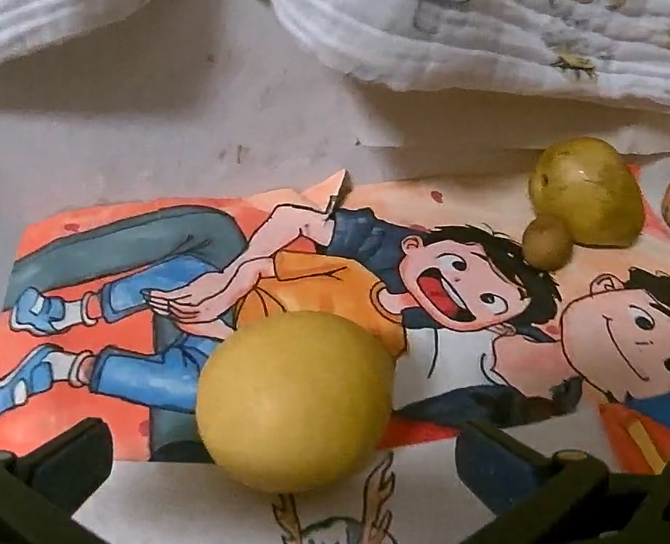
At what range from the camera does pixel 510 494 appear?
0.104 meters

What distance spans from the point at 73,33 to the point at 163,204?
11.1cm

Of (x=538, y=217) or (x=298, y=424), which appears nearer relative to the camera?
(x=298, y=424)

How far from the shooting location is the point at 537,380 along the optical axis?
20.6cm

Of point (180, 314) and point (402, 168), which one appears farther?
point (402, 168)

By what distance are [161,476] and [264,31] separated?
19.1cm

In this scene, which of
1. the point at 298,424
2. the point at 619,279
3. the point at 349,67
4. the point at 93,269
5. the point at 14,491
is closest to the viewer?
the point at 14,491

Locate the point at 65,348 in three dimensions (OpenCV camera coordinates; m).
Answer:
(-0.108, 0.030, 0.196)

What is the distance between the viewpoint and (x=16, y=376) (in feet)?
0.607

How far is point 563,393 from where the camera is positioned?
200 millimetres

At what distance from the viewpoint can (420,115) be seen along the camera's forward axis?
0.810 feet

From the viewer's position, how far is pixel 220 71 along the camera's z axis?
236 mm

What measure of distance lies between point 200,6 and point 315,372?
6.68 inches

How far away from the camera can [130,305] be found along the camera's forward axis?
21.7 cm

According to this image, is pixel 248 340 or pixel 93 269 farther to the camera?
pixel 93 269

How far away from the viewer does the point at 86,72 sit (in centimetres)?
22.1

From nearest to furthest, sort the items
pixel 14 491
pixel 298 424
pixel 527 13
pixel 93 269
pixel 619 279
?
pixel 14 491 < pixel 298 424 < pixel 527 13 < pixel 93 269 < pixel 619 279

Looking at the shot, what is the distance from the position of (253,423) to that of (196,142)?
16.4 centimetres

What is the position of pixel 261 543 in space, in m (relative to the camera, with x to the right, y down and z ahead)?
(-0.021, 0.081, 0.145)

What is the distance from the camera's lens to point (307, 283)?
0.240 meters

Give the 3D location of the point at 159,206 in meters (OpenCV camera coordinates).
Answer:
(-0.090, -0.034, 0.266)

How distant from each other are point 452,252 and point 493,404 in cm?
9.1

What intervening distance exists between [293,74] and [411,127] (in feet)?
0.201
